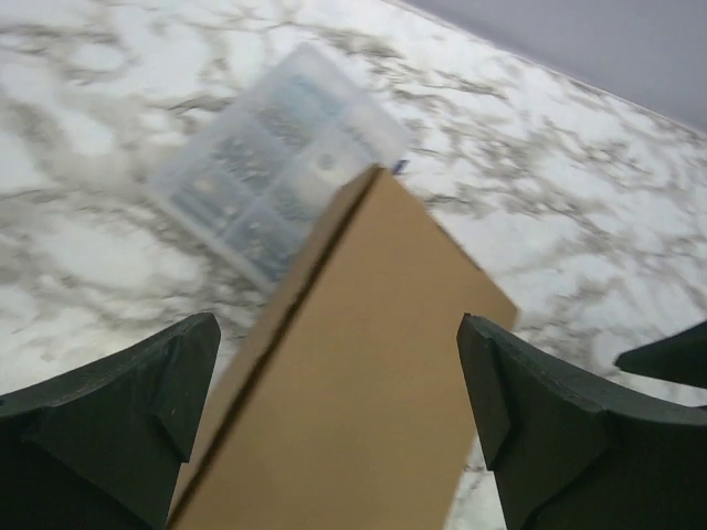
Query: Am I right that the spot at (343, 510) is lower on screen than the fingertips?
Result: yes
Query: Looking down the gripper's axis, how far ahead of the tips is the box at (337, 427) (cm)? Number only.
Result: 1.2
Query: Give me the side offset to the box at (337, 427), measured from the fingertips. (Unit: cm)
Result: 0.5 to the left
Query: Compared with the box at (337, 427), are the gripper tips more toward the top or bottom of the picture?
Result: top
